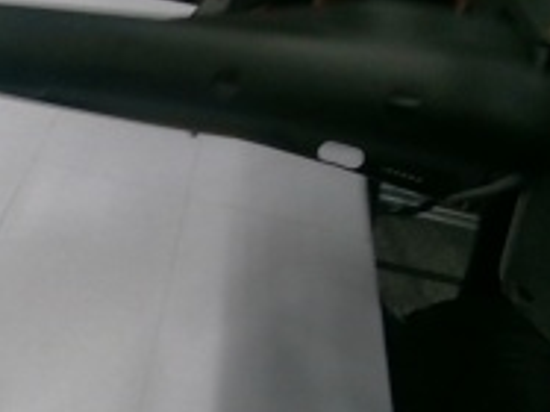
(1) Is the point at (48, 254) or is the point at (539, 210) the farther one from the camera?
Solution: The point at (48, 254) is further away.
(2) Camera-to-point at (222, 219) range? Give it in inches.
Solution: Depth: 14.3 inches.
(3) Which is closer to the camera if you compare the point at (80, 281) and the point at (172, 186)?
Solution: It looks like the point at (80, 281) is nearer.
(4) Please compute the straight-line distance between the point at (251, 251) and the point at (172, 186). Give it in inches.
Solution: They're about 2.5 inches apart.
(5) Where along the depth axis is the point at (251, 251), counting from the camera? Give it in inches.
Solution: Maybe 13.8 inches.
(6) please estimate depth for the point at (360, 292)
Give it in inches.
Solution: Roughly 13.8 inches.
